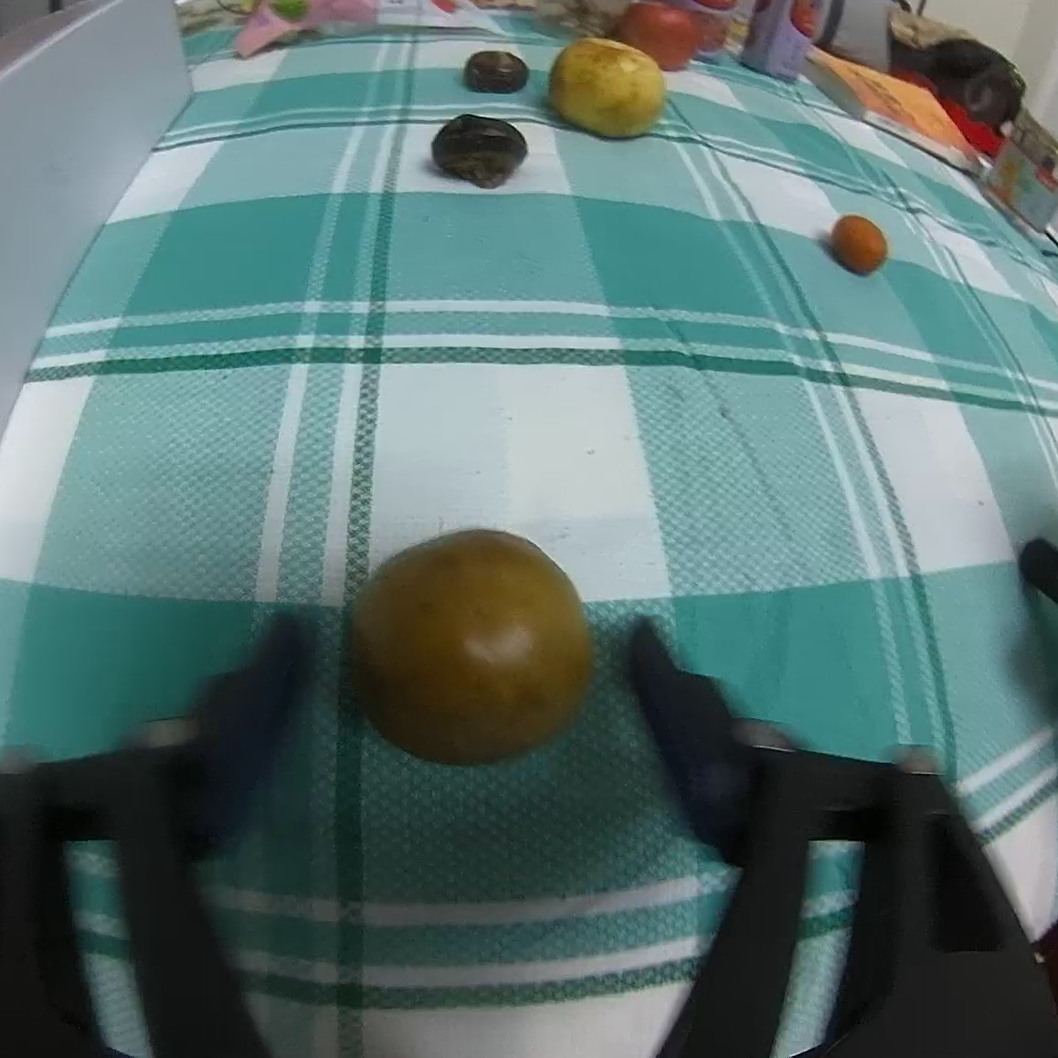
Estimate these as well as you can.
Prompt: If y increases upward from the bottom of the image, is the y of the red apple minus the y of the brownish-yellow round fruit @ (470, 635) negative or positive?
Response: positive

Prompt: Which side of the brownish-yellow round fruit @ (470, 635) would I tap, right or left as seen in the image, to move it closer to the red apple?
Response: left

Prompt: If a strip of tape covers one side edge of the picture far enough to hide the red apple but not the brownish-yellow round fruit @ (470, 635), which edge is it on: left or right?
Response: right

